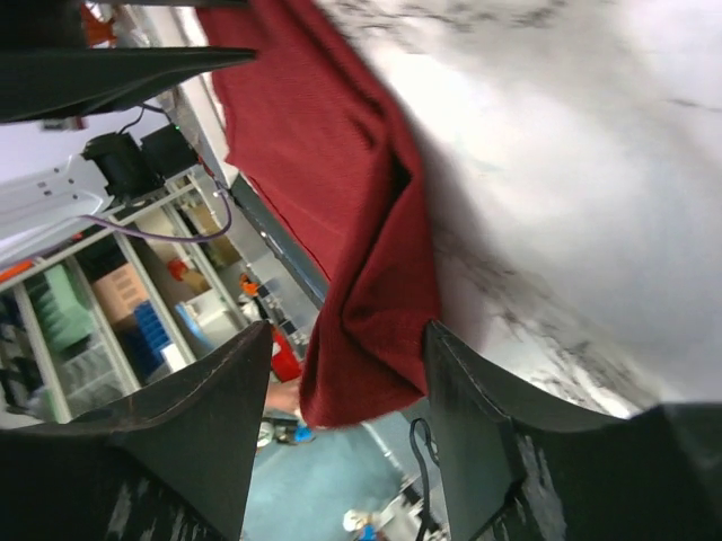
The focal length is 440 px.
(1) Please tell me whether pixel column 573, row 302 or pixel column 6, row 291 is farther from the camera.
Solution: pixel column 6, row 291
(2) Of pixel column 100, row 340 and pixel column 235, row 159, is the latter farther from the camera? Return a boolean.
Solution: false
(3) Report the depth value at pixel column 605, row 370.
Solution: 13.8 cm
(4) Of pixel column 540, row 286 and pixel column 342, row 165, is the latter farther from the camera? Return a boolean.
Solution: true
